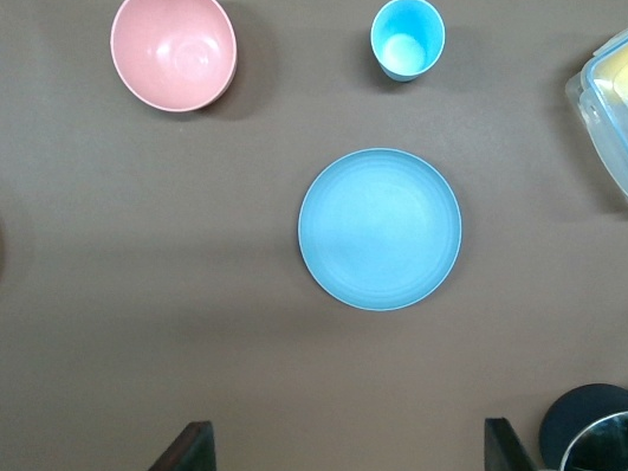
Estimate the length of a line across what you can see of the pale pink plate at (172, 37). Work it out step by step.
Actual size ≈ 13.2 cm
Opposite edges: (111, 45), (235, 45)
Apparent size = 235 − 111 = 124 px
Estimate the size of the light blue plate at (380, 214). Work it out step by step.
Actual size ≈ 20.5 cm
Opposite edges: (380, 148), (380, 310)
Apparent size = 310 − 148 = 162 px
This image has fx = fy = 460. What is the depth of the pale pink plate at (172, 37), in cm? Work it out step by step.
Distance = focal length × actual size ÷ apparent size = 460 × 13.2 ÷ 124 = 49.0 cm
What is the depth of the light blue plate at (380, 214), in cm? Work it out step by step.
Distance = focal length × actual size ÷ apparent size = 460 × 20.5 ÷ 162 = 58.2 cm
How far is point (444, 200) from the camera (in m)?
0.58
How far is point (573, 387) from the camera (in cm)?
62.3
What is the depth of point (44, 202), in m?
0.57
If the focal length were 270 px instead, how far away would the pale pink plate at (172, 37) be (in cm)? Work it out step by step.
Distance = focal length × actual size ÷ apparent size = 270 × 13.2 ÷ 124 = 28.7 cm
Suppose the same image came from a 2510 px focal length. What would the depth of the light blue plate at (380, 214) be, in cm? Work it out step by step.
Distance = focal length × actual size ÷ apparent size = 2510 × 20.5 ÷ 162 = 317.6 cm
